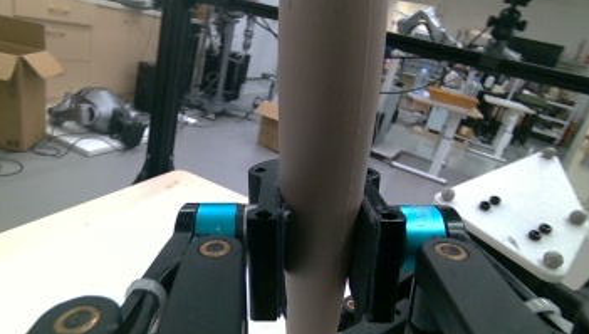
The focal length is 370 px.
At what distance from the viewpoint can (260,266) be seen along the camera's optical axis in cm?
8.1

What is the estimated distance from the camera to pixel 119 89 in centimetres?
307.9

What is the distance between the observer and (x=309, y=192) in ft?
0.27

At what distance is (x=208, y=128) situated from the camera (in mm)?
3213

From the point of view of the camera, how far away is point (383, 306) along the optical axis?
0.08m

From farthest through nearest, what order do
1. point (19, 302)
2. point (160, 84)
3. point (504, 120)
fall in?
point (504, 120) → point (160, 84) → point (19, 302)

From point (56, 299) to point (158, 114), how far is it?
1112 millimetres

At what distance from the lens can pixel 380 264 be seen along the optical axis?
0.08 m

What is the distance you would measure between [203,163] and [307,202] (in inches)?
96.16

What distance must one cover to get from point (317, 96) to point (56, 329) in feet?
0.20

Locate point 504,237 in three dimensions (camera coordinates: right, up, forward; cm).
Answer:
(8.4, -2.8, 14.9)

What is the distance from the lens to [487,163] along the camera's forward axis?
444.7cm

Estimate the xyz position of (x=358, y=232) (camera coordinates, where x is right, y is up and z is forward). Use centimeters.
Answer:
(1.5, -1.6, 8.9)

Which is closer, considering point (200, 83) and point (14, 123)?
point (14, 123)

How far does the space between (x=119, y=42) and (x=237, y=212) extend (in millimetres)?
3370

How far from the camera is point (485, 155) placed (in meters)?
4.53

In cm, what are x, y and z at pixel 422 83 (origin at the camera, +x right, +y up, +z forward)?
(119.6, 78.9, 351.2)

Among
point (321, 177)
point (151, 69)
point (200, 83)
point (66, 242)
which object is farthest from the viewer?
point (200, 83)

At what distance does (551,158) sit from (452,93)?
3292mm

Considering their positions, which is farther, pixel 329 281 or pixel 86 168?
pixel 86 168

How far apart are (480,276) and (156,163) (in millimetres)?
1491

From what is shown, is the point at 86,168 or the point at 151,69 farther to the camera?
the point at 151,69

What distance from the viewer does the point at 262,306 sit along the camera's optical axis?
83mm
